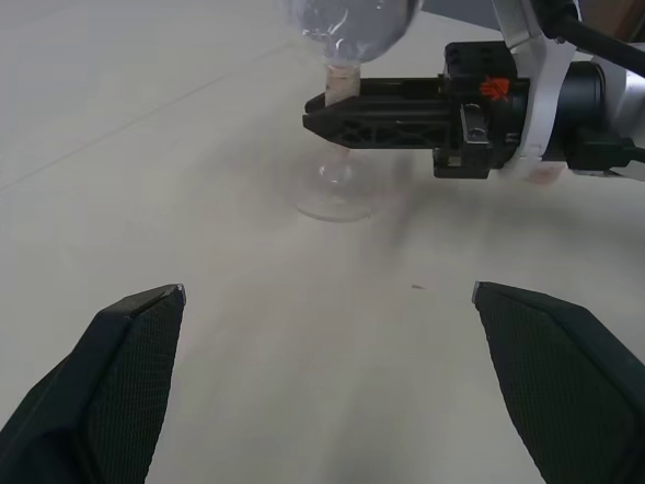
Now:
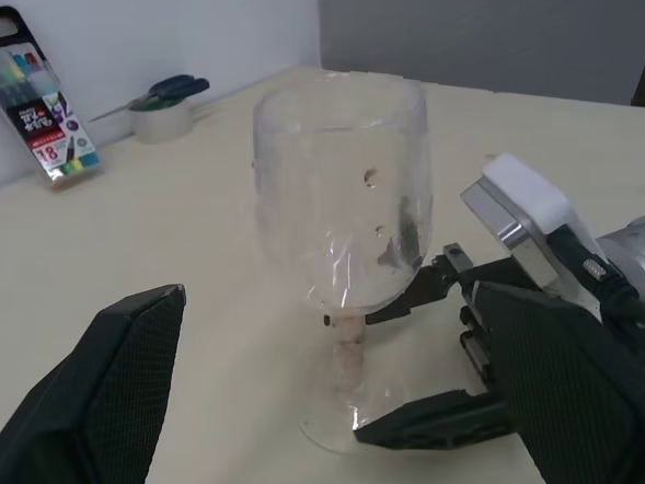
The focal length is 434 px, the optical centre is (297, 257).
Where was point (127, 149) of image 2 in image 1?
out of view
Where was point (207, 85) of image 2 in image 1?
out of view
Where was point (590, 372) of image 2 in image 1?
on the gripper
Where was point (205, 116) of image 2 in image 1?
out of view
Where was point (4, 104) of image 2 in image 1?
out of view
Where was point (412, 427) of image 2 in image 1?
moved
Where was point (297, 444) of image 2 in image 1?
hidden
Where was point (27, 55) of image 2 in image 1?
out of view
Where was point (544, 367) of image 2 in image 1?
on the gripper
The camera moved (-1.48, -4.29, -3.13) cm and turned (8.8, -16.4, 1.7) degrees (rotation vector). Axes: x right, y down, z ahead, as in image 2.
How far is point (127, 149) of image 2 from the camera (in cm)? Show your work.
Same point in image 1: out of view, so can't triangulate
Depth by eye ≈ 61.2 cm
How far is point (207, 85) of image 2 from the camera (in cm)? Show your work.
Same point in image 1: out of view, so can't triangulate
Depth by eye ≈ 62.9 cm
